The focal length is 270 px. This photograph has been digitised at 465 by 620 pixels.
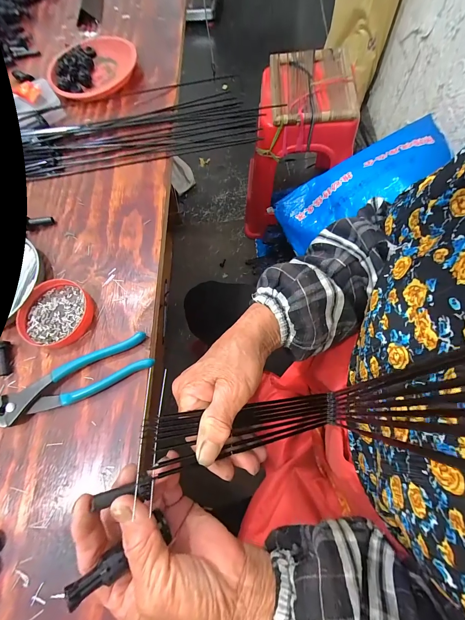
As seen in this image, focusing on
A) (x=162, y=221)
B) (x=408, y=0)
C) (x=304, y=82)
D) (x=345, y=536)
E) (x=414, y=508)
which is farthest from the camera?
(x=408, y=0)

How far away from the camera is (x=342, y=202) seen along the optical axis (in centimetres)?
74.8

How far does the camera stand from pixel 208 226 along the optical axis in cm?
128.1

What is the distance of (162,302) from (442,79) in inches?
50.64

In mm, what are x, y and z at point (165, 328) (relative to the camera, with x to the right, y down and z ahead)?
(-290, 80, 1145)

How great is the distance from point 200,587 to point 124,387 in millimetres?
176

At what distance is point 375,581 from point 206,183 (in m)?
1.455

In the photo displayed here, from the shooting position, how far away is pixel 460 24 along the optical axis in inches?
31.56

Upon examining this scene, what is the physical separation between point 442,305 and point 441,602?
0.682ft

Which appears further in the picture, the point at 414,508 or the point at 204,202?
the point at 204,202

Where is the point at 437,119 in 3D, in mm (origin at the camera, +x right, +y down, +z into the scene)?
(709, -659, 919)

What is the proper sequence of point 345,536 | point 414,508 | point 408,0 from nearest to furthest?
point 414,508
point 345,536
point 408,0

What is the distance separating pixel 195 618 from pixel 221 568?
31 mm

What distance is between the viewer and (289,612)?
178 mm

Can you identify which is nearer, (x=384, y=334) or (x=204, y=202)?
(x=384, y=334)

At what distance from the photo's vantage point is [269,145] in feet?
2.736

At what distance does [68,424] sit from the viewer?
0.277 metres

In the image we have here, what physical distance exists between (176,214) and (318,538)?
3.910 feet

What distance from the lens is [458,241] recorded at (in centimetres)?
17.2

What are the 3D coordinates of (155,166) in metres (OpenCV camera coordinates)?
(-0.112, -0.209, 0.387)

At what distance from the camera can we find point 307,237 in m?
0.848

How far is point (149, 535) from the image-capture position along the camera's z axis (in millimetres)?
172

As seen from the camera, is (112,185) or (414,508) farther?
(112,185)
